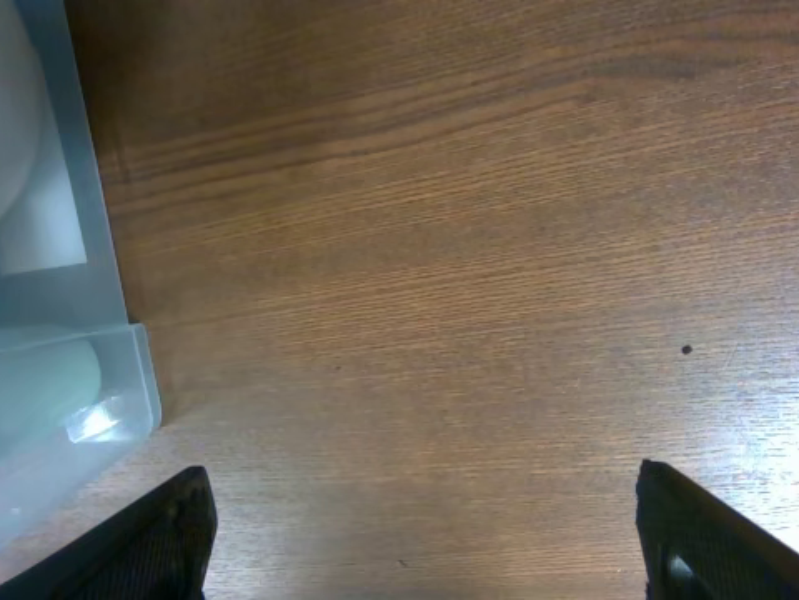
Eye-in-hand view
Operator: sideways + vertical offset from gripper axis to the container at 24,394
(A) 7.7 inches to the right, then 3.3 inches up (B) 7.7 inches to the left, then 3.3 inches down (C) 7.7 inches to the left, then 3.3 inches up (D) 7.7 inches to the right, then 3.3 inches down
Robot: B
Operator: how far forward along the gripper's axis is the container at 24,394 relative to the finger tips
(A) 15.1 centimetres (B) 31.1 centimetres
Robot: A
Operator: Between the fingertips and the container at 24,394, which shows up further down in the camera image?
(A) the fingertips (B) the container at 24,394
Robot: A
